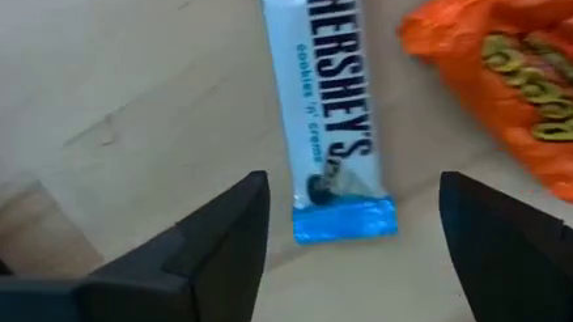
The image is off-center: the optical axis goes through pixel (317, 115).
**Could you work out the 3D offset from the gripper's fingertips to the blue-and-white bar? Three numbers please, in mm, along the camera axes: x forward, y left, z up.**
(18, 8, 27)

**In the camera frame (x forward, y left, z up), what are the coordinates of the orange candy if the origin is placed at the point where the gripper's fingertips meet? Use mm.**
(10, -55, 28)

